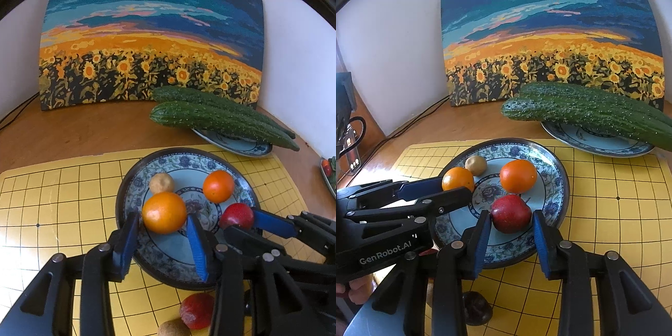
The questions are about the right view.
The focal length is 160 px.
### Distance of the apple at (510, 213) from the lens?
about 11 centimeters

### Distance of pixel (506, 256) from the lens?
about 11 centimeters

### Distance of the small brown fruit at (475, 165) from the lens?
about 17 centimeters

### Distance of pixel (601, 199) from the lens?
about 13 centimeters

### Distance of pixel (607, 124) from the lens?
about 14 centimeters

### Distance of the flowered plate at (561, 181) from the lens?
about 14 centimeters

